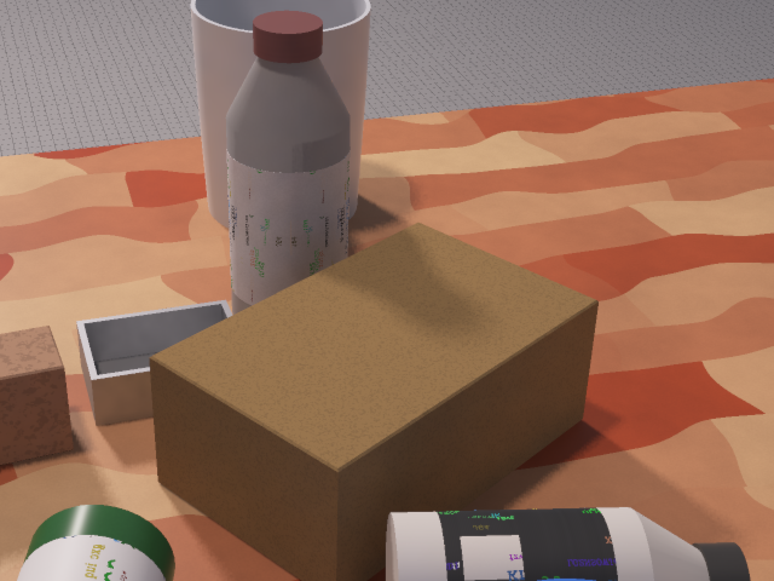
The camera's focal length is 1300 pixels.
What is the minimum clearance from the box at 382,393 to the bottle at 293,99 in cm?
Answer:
~3.0 centimeters
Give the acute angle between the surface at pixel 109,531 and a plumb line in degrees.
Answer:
~75 deg
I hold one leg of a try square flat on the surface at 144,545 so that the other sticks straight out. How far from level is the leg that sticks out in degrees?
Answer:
~46 deg
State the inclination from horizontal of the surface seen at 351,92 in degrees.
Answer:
~88 deg
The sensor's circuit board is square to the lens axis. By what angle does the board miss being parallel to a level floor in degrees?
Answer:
~59 deg
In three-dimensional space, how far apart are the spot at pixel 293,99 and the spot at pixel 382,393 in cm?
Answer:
~15.3 centimeters
